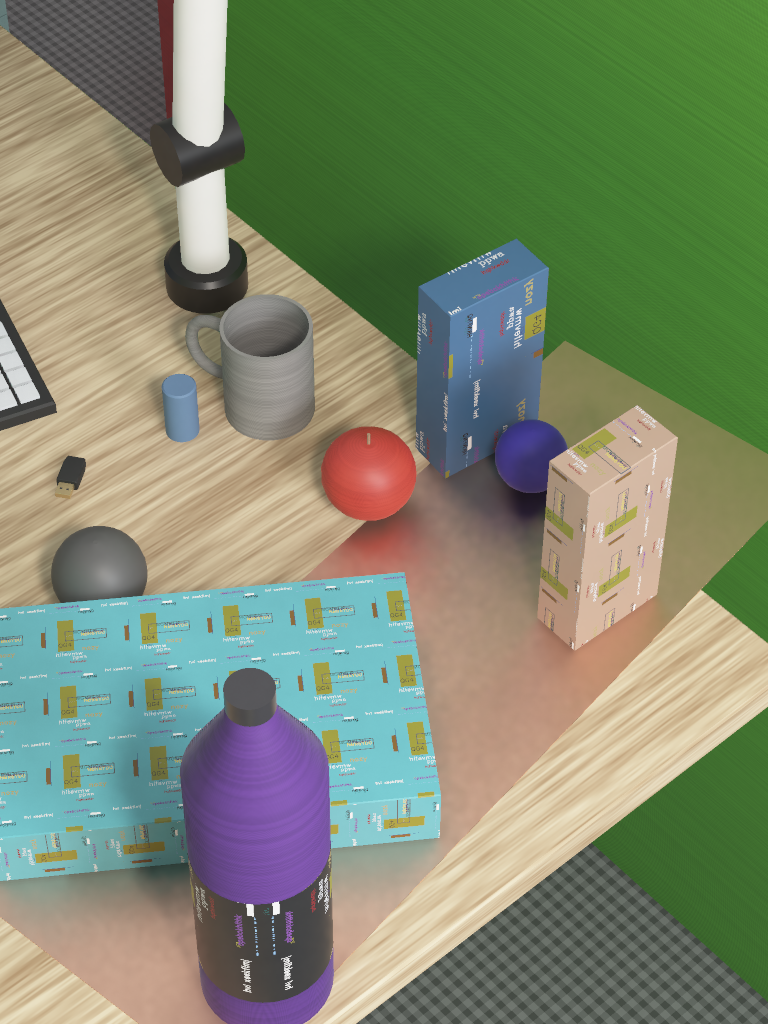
* **distance from camera to the cylinder at pixel column 180, row 407:** 6.4 feet
* **larger camera distance the spot at pixel column 441, row 165 or the bottle at pixel column 259, row 858:** The spot at pixel column 441, row 165
* **distance camera to the box at pixel column 479, row 355:** 6.1 feet
* **lens-to-spot at pixel column 595, row 364 distance:** 6.6 feet
* **foreground pick, the spot at pixel column 697, row 877 vs the spot at pixel column 77, row 743:** The spot at pixel column 77, row 743
* **the spot at pixel column 261, row 454 z distance from camera:** 6.4 feet
